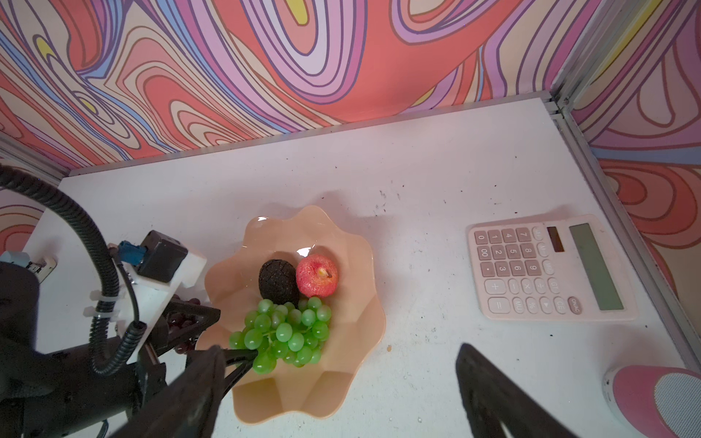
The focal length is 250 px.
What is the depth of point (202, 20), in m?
0.396
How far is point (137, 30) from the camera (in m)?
0.405
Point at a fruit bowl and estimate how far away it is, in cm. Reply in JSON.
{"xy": [310, 390], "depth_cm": 30.1}
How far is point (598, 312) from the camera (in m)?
0.293
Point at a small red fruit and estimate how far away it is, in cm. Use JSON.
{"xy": [317, 274], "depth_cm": 34.2}
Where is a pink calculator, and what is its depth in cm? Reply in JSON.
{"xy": [548, 272], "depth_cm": 32.4}
